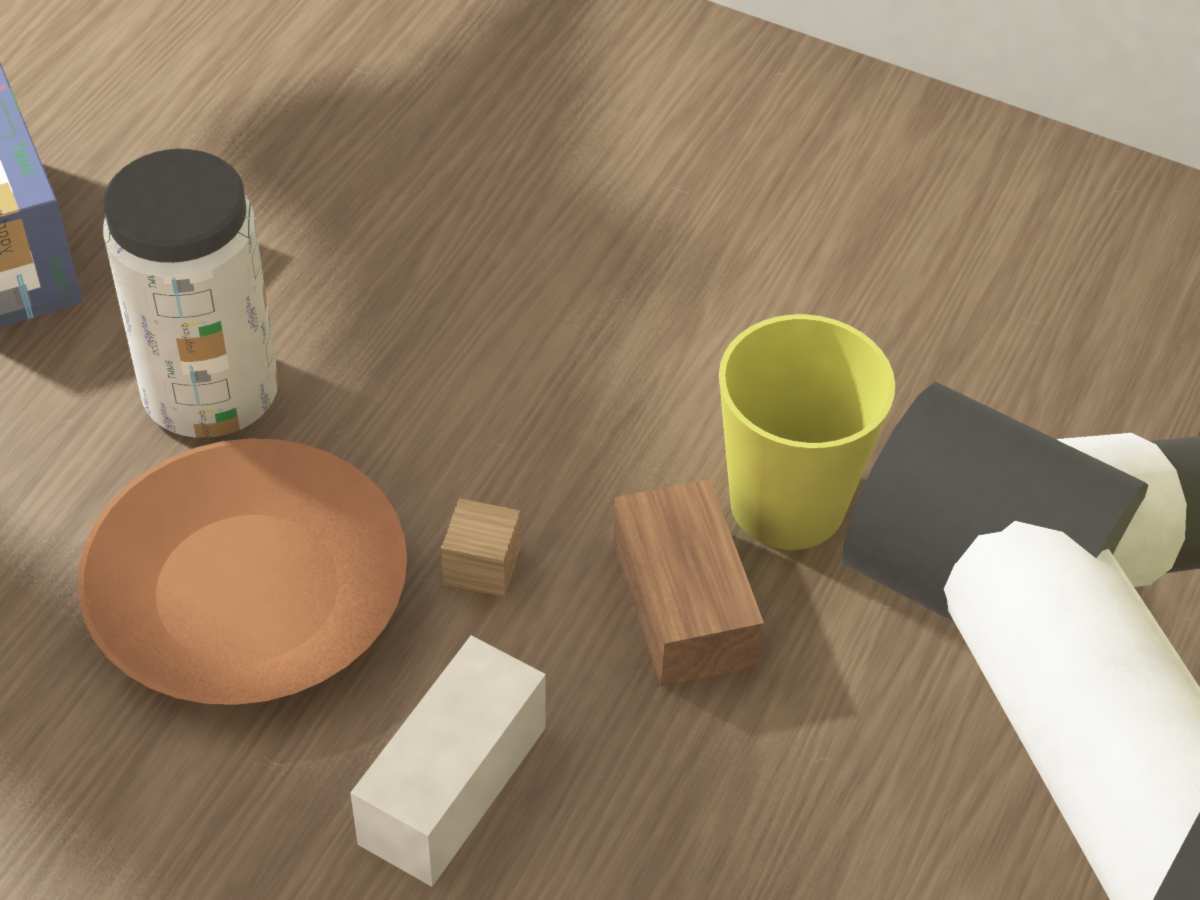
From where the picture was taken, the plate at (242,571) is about 1.036 meters away.
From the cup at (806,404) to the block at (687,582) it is 0.126 meters.
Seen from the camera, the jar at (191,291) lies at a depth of 1.002 meters.
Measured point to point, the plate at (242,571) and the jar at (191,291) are 0.143 meters apart.
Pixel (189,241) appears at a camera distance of 0.982 meters.
